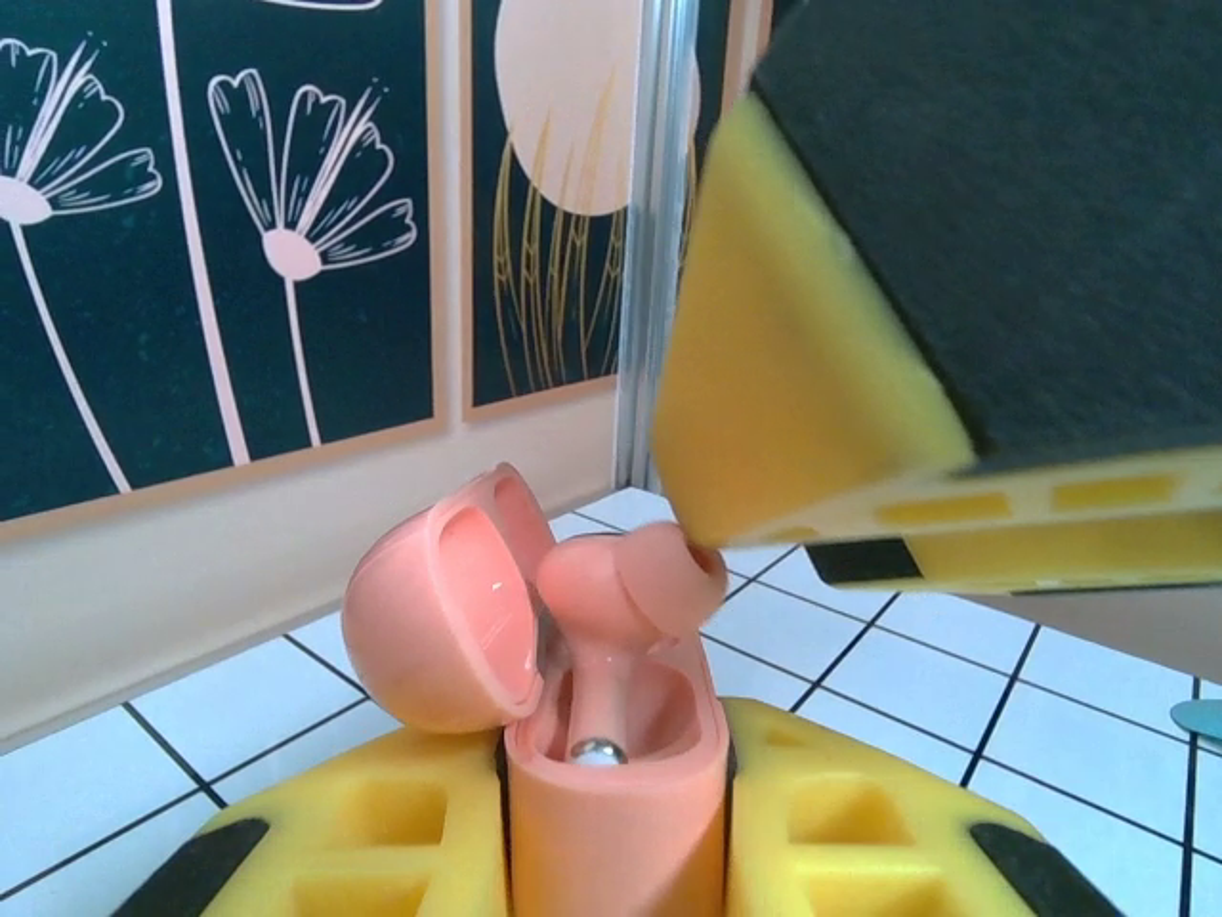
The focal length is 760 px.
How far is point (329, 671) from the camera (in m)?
0.477
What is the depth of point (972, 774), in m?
0.420
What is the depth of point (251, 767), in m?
0.396
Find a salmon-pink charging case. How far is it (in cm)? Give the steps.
Pixel: (440, 606)
Endpoints: (407, 523), (524, 715)
Span in pixels = sqrt((524 - 407)^2 + (715 - 523)^2) = 225 px
Real span: about 2.2 cm
Depth = focal length * real span / span in pixels = 760 * 2.2 / 225 = 7.4 cm
